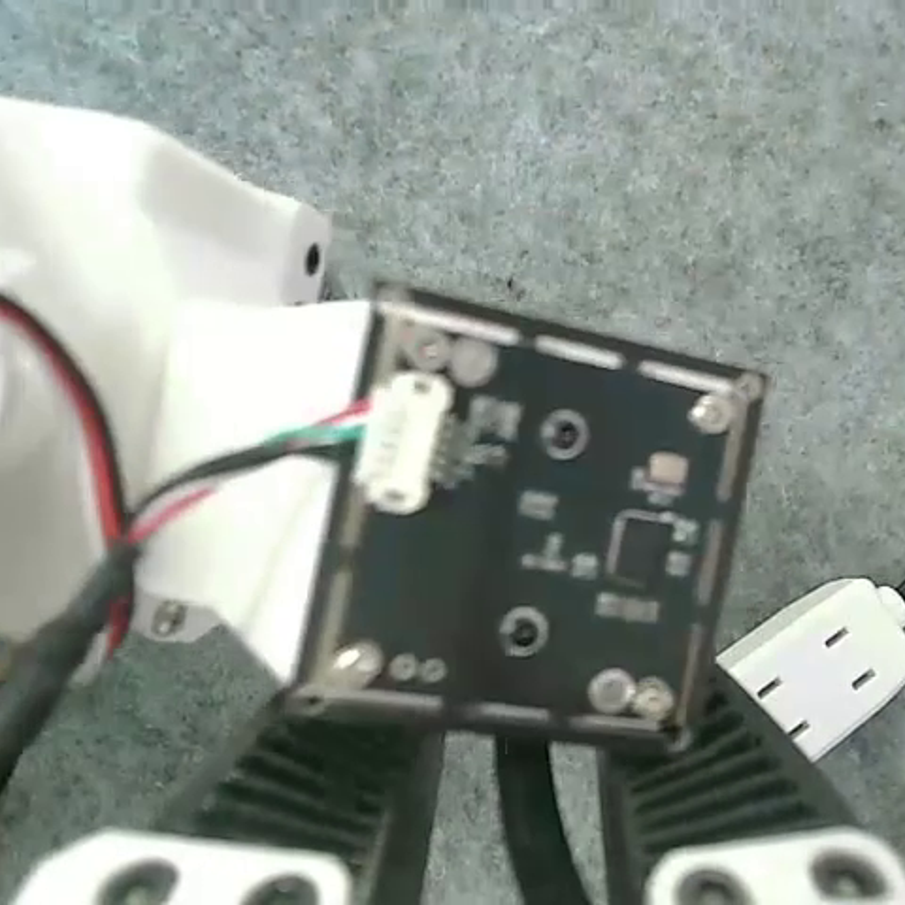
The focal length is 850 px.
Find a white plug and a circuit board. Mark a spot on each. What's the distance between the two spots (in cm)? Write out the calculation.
White plug: pixel (832, 658), depth ≈ 21.4 cm
Circuit board: pixel (538, 504), depth ≈ 8.4 cm
Gap in the image plane ≈ 8.5 cm
Depth gap = 21.4 − 8.4 = 13.0 cm
Straight-line distance = √(gap in the image plane² + depth gap²) = √(8.5² + 13.0²) = 15.5 cm
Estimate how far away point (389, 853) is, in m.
0.080
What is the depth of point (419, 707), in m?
0.083
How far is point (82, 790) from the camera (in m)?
0.201
